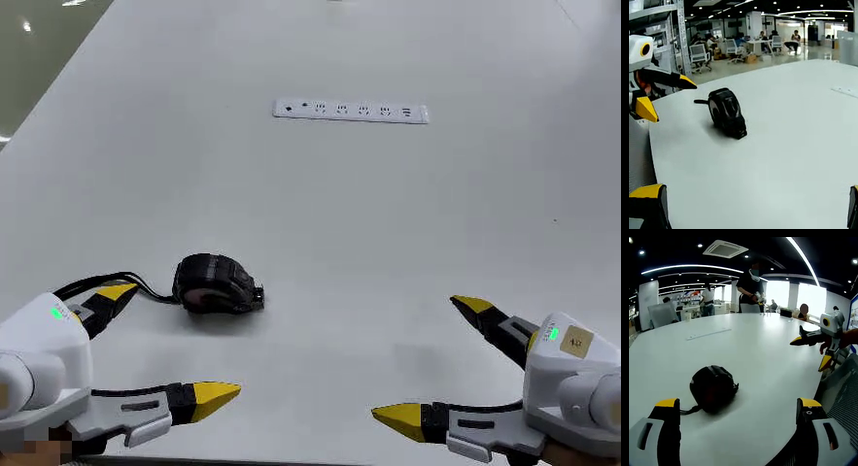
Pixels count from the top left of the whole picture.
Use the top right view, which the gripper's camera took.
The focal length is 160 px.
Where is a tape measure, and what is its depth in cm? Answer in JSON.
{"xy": [726, 110], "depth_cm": 29.8}
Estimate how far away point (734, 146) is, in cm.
28.9
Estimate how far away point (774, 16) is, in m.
5.147
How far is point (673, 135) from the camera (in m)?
0.327
